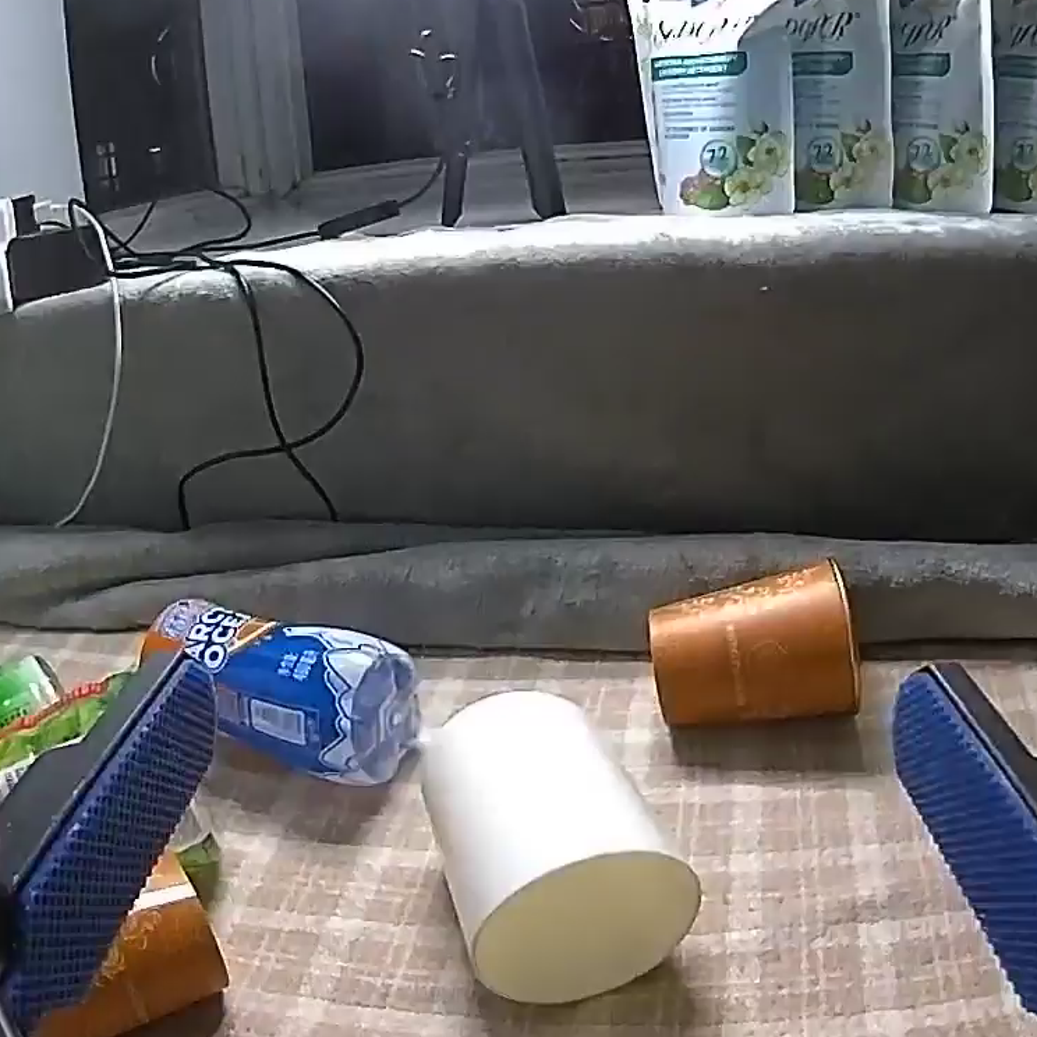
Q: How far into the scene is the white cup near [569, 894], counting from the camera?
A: 21.5 cm
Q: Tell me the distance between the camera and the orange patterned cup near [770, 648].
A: 33.0 cm
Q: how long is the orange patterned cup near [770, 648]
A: 8.3 cm
